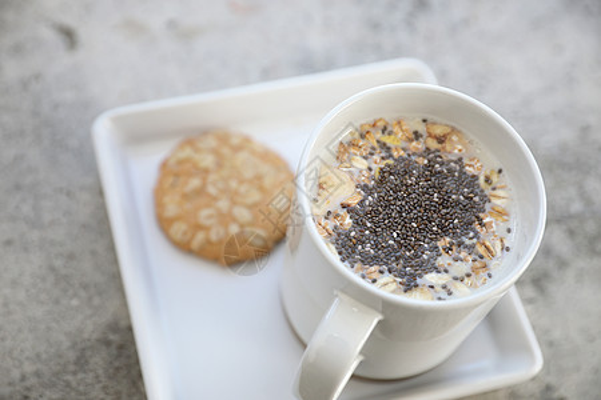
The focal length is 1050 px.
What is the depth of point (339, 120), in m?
0.42
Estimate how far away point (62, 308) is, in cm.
52.4
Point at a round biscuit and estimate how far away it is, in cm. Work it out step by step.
Pixel: (223, 196)
Opposite edges: (156, 182), (289, 212)
Span in pixels = √((289 − 156)² + (212 − 182)²) = 136 px
True span ≈ 6.4 cm
Depth = focal length × true span / span in pixels = 1050 × 6.4 / 136 = 49.4 cm
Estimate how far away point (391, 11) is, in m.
0.61
